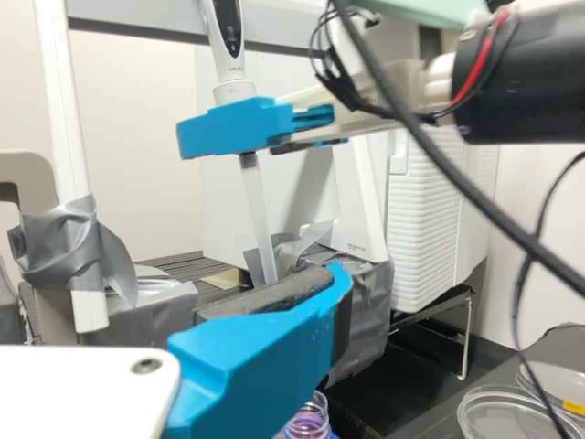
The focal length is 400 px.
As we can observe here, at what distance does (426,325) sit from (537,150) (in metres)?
0.353

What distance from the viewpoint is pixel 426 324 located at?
747 millimetres

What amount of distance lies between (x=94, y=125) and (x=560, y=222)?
891 mm

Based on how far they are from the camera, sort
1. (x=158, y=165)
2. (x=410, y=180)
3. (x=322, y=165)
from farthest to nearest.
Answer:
(x=158, y=165) > (x=322, y=165) > (x=410, y=180)

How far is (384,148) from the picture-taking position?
44.6 cm

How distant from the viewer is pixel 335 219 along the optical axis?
458 mm

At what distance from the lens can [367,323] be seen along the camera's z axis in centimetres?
43.6

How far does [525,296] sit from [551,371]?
0.322m

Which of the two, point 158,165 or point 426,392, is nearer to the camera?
point 426,392

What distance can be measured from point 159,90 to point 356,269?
71.2 centimetres

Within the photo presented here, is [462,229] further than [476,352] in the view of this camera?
No

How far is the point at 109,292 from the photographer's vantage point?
0.318 metres

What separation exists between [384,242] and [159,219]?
2.181 ft

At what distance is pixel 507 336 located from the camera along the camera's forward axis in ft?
2.329

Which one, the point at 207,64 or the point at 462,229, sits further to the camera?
the point at 207,64

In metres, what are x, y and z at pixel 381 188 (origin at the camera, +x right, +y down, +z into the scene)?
(0.100, -0.035, 0.451)

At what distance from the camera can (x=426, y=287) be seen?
0.481 metres

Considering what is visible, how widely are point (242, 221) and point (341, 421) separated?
31.5cm

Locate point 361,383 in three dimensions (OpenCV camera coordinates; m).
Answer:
(0.113, 0.270, 0.661)

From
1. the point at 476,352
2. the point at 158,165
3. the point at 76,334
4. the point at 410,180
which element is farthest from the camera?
the point at 158,165

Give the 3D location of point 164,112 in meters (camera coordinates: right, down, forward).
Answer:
(-0.296, -0.250, 0.926)

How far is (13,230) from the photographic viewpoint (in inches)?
11.45

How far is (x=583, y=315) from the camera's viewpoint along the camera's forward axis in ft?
2.055
